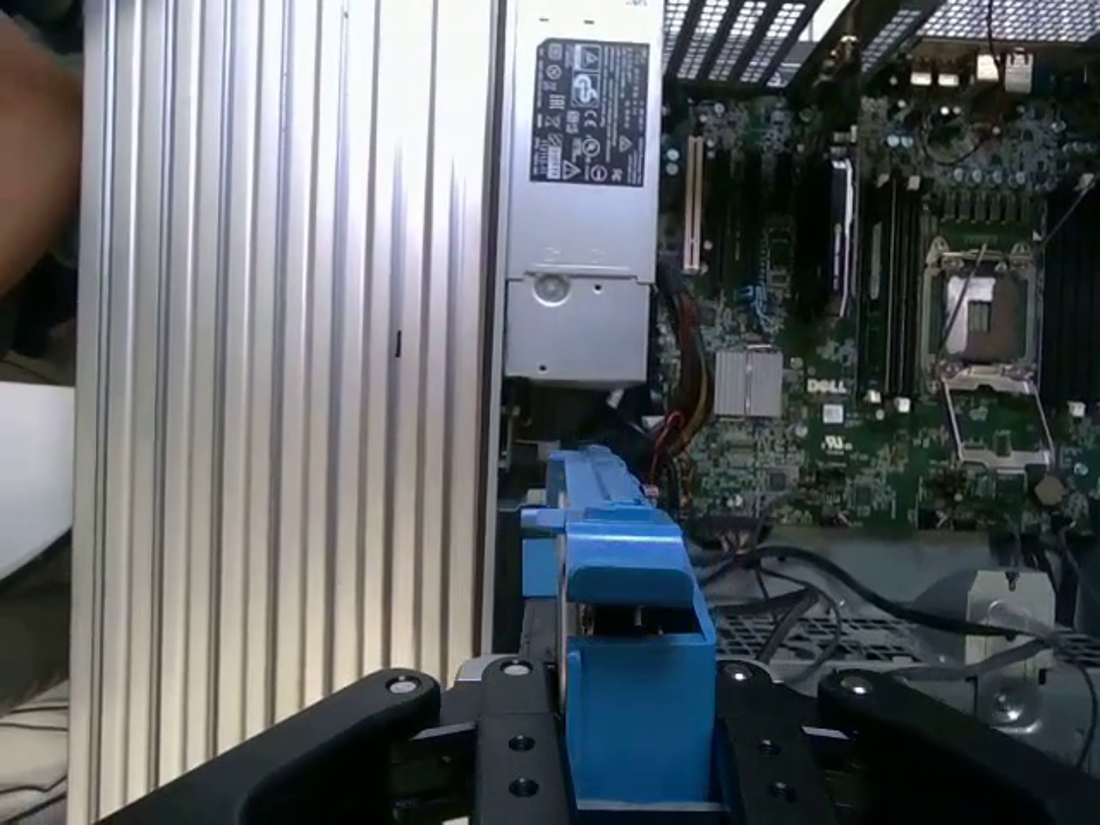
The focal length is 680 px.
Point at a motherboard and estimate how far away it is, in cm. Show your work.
Pixel: (906, 382)
Edge pixels: (880, 97), (880, 526)
Size in pixels = 526 - 97 = 429 px
True size: about 29.0 cm
Depth = focal length * true size / size in pixels = 680 * 29.0 / 429 = 46.0 cm
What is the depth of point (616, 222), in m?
0.305
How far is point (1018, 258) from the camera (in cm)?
45.4
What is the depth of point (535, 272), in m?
0.304
